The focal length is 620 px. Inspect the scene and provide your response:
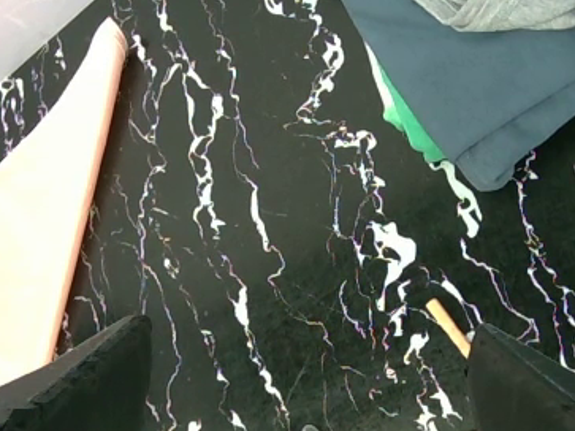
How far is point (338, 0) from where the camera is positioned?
45.4 centimetres

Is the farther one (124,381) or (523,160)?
(523,160)

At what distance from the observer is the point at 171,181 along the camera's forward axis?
512mm

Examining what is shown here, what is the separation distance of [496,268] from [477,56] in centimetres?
12.1

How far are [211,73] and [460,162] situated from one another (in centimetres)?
23.8

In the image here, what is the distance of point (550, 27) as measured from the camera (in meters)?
0.323

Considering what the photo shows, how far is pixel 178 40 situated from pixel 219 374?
0.921ft

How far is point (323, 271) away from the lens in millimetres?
420

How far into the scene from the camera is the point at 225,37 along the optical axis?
0.508m

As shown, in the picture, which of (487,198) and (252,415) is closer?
(487,198)

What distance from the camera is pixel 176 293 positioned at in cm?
48.9

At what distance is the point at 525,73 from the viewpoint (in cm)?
33.2

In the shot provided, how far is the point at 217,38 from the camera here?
51.2 centimetres

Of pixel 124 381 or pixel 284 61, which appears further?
pixel 284 61

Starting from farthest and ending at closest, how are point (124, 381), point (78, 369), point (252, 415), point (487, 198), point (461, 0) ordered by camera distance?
point (252, 415) > point (487, 198) > point (461, 0) > point (124, 381) > point (78, 369)

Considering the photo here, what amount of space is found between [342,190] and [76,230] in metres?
0.267

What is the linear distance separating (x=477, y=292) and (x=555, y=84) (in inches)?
4.85

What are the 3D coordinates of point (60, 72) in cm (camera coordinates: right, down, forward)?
(-22.0, -13.9, 61.9)

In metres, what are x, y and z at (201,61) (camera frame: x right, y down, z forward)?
(-0.069, -0.125, 0.517)

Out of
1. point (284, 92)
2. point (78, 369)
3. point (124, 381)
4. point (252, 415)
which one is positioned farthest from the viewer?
point (284, 92)

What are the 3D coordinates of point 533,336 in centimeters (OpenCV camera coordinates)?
(13.8, 6.8, 34.0)

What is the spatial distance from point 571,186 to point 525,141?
3.9 cm

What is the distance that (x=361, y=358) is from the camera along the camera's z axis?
39.4 centimetres
